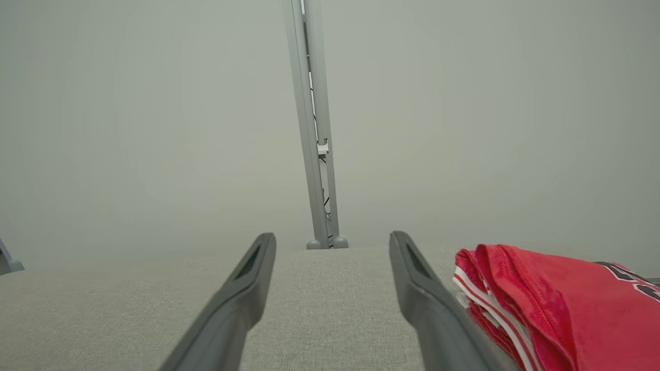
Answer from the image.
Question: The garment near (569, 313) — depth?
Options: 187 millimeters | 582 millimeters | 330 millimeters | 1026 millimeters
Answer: 187 millimeters

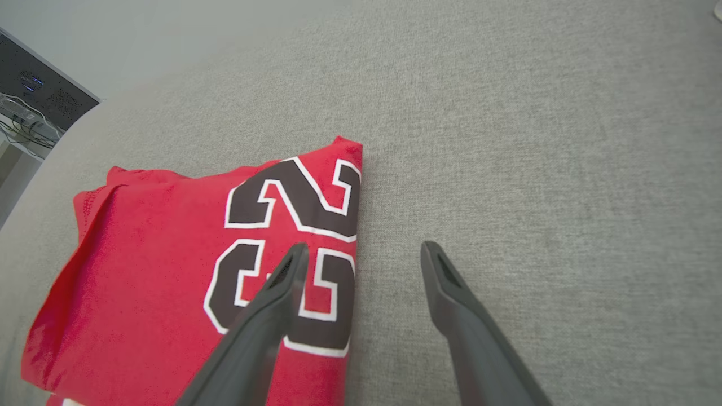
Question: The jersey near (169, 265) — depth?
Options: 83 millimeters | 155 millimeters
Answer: 155 millimeters

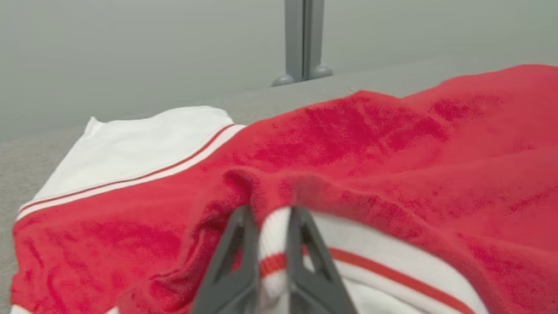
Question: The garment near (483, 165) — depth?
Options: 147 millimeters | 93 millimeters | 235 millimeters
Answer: 235 millimeters

